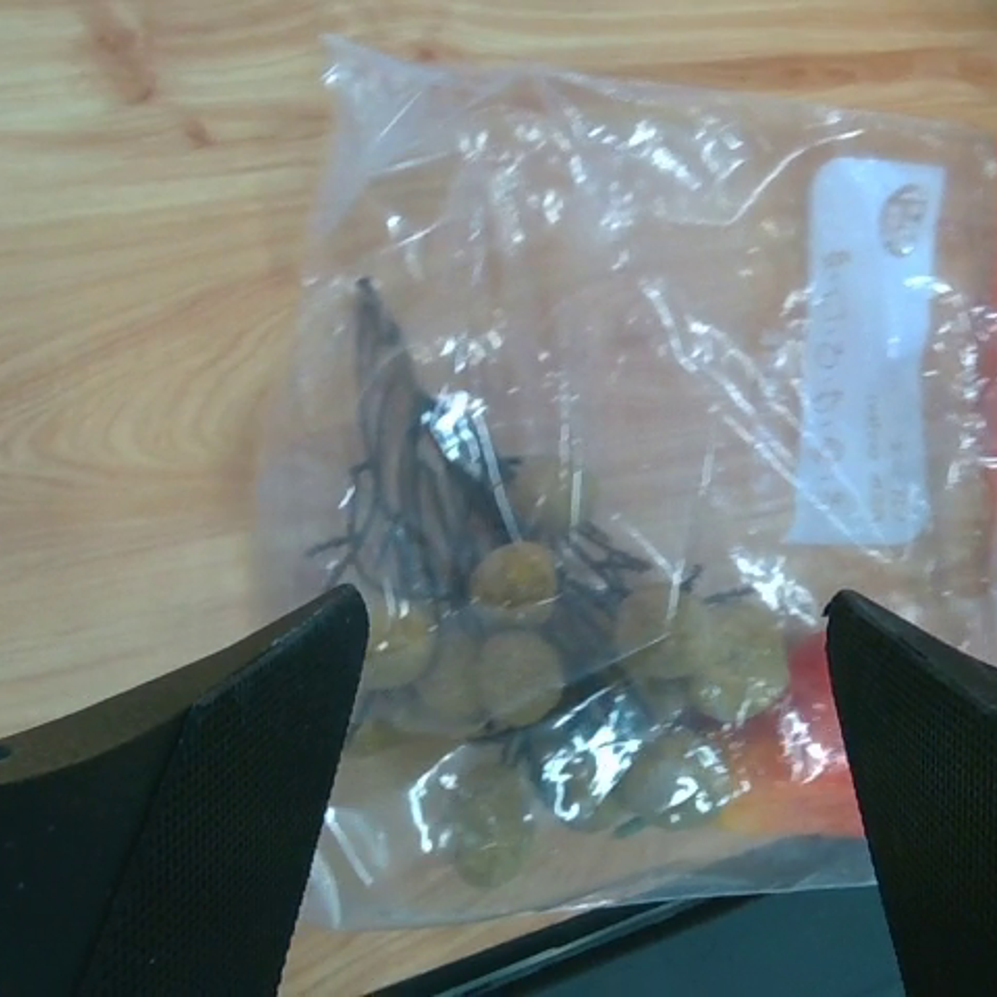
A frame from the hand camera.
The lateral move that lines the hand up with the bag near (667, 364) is 2 centimetres to the right.
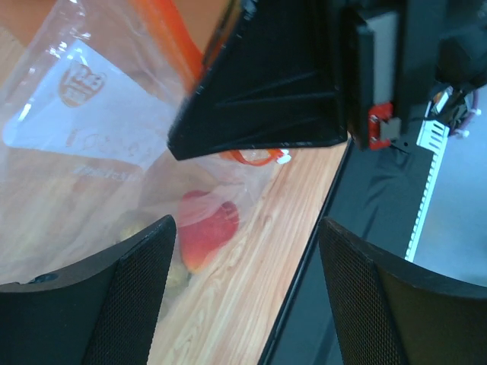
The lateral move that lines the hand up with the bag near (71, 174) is 20 centimetres to the left.
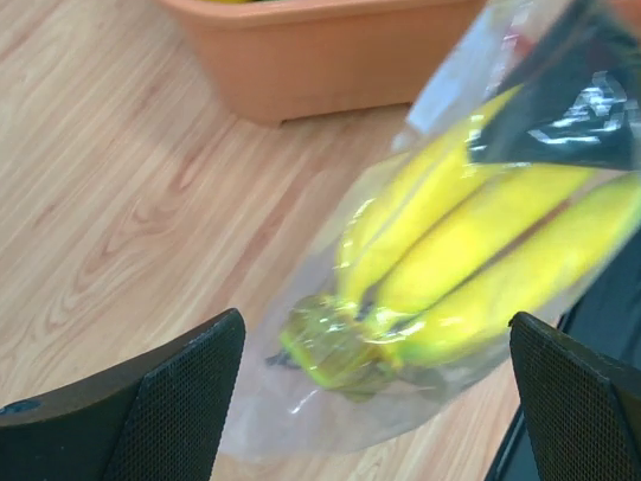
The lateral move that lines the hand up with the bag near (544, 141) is 8 centimetres to the right.
